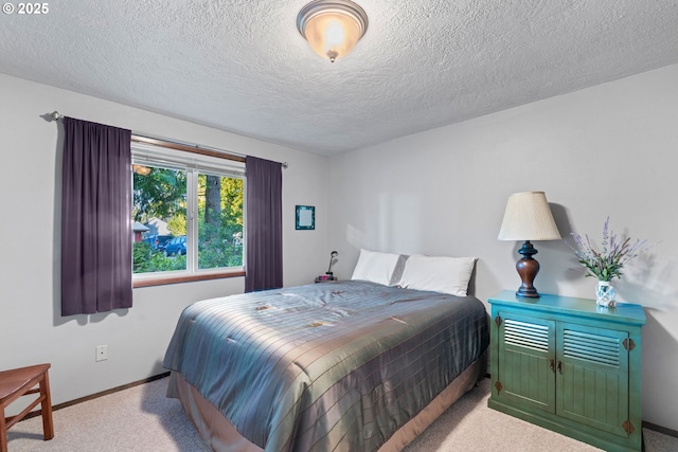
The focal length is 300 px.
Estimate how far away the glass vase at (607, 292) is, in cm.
194.2
